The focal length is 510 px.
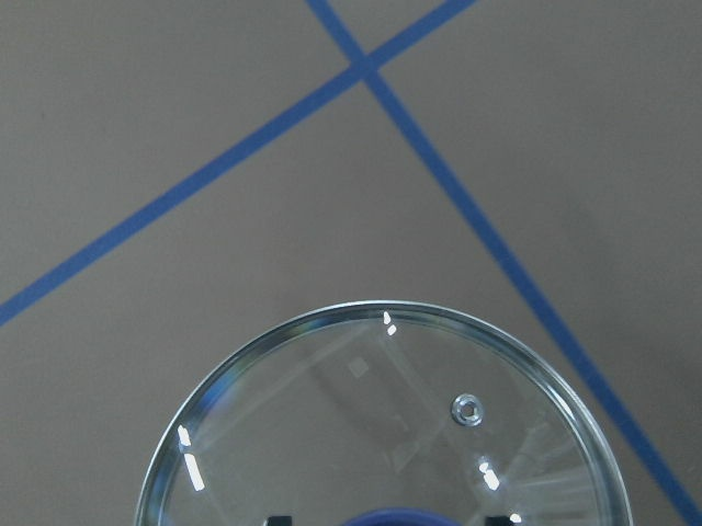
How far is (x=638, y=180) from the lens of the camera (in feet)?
0.886

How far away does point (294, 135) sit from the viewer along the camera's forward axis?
277 millimetres

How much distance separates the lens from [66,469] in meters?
0.274

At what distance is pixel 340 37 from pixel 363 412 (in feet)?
0.661

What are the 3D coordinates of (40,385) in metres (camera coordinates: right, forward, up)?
(-0.169, 0.276, -0.065)

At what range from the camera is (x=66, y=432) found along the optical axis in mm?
275

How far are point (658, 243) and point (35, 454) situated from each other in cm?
35.3

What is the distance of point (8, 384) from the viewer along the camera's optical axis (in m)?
0.277

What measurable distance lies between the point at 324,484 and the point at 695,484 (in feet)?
0.636

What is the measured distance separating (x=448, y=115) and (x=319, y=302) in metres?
0.123

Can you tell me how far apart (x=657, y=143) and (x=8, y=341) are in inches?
14.44

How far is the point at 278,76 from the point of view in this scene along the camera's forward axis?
27.9cm

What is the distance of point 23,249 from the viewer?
279 mm

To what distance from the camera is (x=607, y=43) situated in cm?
27.4

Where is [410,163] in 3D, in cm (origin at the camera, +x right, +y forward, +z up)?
(3.2, 27.4, 5.5)

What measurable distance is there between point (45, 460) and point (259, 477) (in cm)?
12.5

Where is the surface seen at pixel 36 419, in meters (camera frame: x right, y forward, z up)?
(-0.171, 0.276, -0.084)

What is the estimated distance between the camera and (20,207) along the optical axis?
280 millimetres
